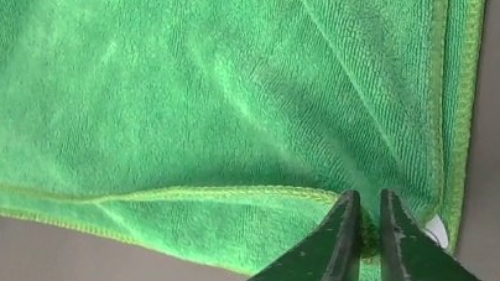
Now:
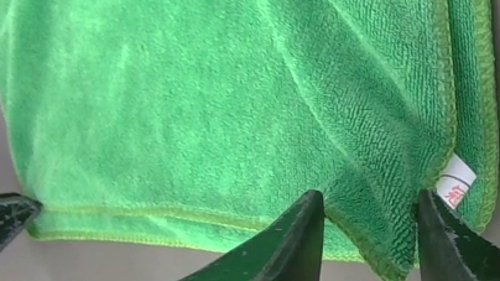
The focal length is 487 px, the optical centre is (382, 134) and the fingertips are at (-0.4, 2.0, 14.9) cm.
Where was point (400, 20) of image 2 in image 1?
[401, 90]
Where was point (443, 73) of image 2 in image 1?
[434, 141]
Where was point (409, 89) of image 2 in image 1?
[404, 151]
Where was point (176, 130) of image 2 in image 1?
[152, 134]
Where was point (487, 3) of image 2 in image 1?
[472, 87]
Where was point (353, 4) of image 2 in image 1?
[362, 67]
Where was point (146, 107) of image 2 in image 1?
[124, 105]
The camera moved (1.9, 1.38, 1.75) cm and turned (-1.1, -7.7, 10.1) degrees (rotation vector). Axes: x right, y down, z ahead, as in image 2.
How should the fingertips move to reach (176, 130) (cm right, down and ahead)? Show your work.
Same point in image 1: (152, 134)
Lens distortion: small
Corrected for the turn = (152, 134) rotated by (1.1, 7.7, -10.1) degrees = (230, 158)
Disparity in x = 230 - 176 = 54 px
Pixels from centre = 230 - 382 = -152 px
Depth = (focal length * move right - pixels from centre * move ahead) / disparity = (487 * 1.9 - (-152) * 1.75) / 54 = (925.3 - (-266)) / 54 = 1191.3 / 54 = 22.1 cm
Right of the camera = (x - centre x) * depth / focal length = (176 - 382) * 22.1 / 487 = -9.3 cm
Down from the camera = (y - centre y) * depth / focal length = (130 - 134) * 22.1 / 487 = -0.2 cm
From the fingertips = (right, down, depth) - fingertips = (-9.3, -0.2, 22.1) - (-0.4, 2.0, 14.9) = (-8.9, -2.2, 7.2) cm
Between the fingers? no
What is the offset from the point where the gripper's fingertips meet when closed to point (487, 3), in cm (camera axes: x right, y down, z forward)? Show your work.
Same point in image 1: (472, 87)
Lens distortion: small
Corrected for the turn = (472, 87) rotated by (1.1, 7.7, -10.1) degrees = (531, 54)
Disparity in y = 54 - 3 = 51 px
Pixels from centre = 54 - 134 = -80 px
Depth = (focal length * move down - pixels from centre * move ahead) / disparity = (487 * 1.38 - (-80) * 1.75) / 51 = (672.06 - (-140)) / 51 = 812.06 / 51 = 15.9 cm
Right of the camera = (x - centre x) * depth / focal length = (487 - 382) * 15.9 / 487 = 3.4 cm
Down from the camera = (y - centre y) * depth / focal length = (3 - 134) * 15.9 / 487 = -4.3 cm
From the fingertips = (right, down, depth) - fingertips = (3.4, -4.3, 15.9) - (-0.4, 2.0, 14.9) = (3.8, -6.3, 1.0) cm
Between the fingers? no
